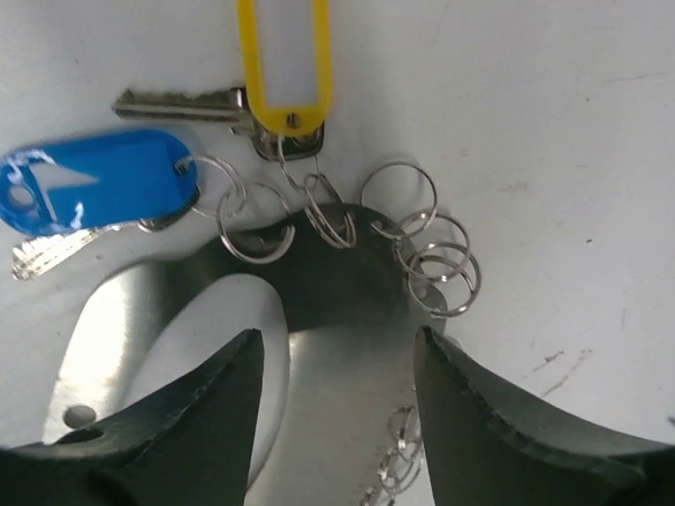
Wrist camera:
Question: Hey, if someone wanted to slide the blue tag so it lines up with the gripper, would they push it right or left in the photo?
Answer: right

Question: To put the yellow-tagged key seen at (x=285, y=27) where the silver key seen at (x=145, y=106) is, should it go right or left in the photo?
Answer: left

Question: Looking at this image, if the gripper moves 2 cm forward, will the fingertips stop short of the yellow-tagged key seen at (x=285, y=27)?
Answer: yes

